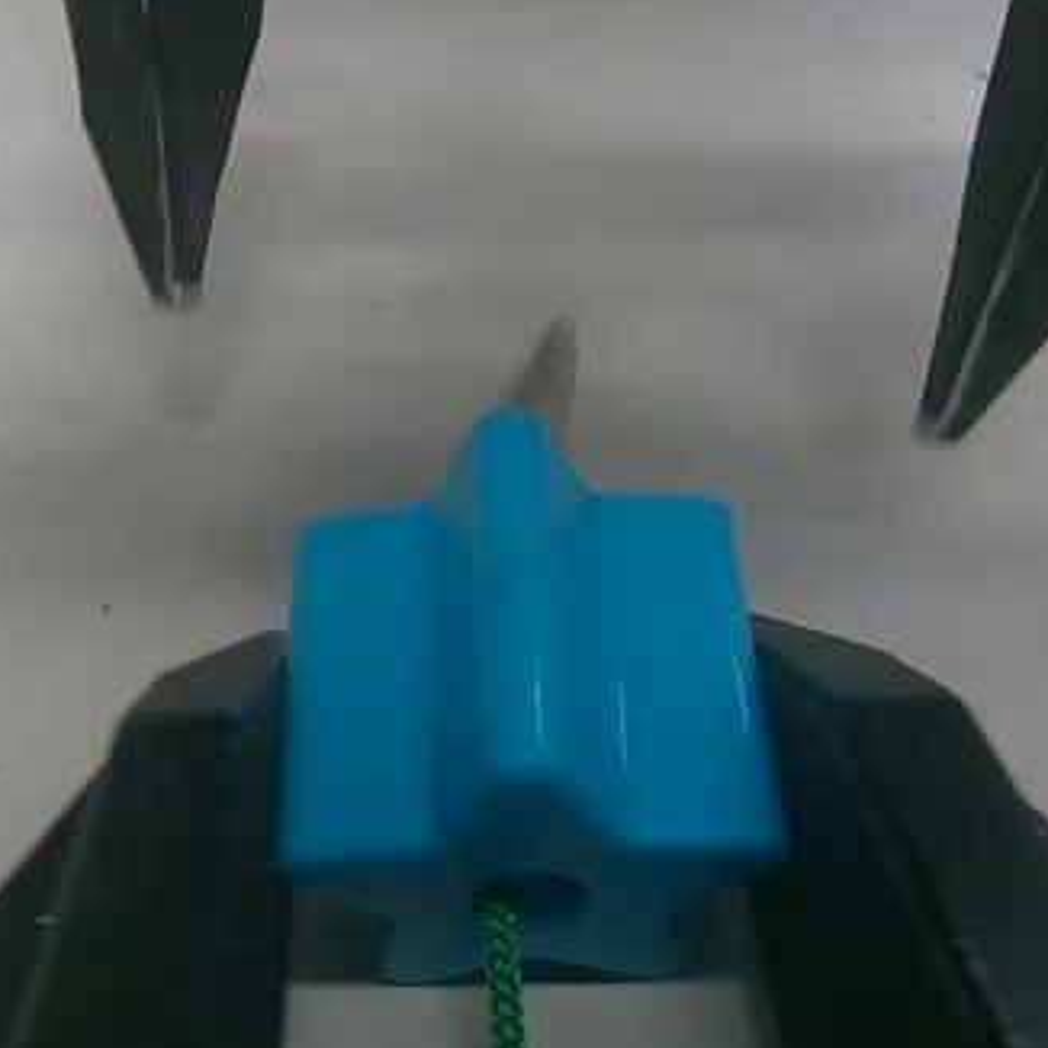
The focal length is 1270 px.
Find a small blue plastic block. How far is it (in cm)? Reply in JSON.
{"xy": [528, 721], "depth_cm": 7.2}
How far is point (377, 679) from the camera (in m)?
0.08
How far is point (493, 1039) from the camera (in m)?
0.09
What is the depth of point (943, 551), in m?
0.11
